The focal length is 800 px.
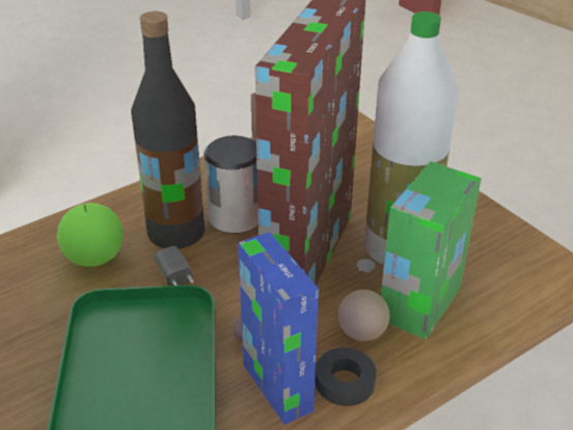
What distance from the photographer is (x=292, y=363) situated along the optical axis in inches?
29.96

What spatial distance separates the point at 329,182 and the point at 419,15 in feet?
0.680

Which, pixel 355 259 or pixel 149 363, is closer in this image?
pixel 149 363

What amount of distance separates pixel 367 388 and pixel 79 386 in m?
0.304

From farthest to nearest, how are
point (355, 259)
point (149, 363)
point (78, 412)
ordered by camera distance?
point (355, 259) → point (149, 363) → point (78, 412)

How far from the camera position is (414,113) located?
2.825 feet

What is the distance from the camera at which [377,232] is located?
98.3 centimetres

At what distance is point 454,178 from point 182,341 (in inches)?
13.72

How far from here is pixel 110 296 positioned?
943mm

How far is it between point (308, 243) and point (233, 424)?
212 millimetres

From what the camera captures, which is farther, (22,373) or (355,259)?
(355,259)

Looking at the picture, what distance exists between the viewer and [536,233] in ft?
3.456

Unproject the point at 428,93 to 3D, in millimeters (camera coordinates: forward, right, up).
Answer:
(852, 149, 127)

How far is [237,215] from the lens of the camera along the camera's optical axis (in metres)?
1.026

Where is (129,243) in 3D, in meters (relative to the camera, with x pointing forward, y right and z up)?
(1.033, -0.203, -0.037)

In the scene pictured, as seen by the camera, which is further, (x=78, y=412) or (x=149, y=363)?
(x=149, y=363)

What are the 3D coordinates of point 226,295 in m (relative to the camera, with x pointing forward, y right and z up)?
(0.960, -0.071, -0.096)

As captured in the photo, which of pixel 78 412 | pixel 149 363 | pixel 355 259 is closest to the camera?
pixel 78 412

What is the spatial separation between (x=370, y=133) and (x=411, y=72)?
388 mm

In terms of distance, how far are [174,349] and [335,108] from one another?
1.045 feet

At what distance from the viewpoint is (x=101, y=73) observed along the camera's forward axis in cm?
286.2

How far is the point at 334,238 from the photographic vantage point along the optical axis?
1012mm

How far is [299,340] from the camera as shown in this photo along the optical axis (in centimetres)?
74.7
